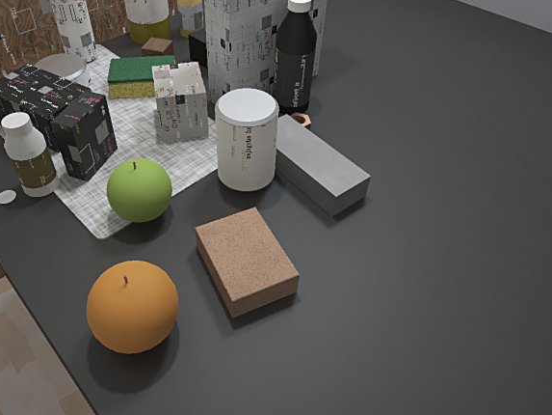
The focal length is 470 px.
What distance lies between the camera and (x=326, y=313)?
0.492 m

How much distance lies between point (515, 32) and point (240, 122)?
0.694 m

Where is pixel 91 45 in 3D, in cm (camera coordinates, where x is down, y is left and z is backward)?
(-27.4, 31.4, -77.2)

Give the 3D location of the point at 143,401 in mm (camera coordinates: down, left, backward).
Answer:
(171, 117, -420)

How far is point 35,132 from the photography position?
52.9 centimetres

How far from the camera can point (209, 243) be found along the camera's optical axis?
0.503 metres

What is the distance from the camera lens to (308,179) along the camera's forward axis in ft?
1.918

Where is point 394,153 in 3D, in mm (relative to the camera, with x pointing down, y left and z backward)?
(-75, -163, -668)

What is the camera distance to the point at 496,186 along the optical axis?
63.3cm

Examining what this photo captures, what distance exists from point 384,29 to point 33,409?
118.3 centimetres

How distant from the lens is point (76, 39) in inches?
29.44

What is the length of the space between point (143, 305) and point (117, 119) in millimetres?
376

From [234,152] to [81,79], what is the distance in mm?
335

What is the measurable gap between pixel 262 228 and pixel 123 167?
170 millimetres

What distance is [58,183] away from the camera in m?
0.587

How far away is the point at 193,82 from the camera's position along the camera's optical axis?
632 millimetres

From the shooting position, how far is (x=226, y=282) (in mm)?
472
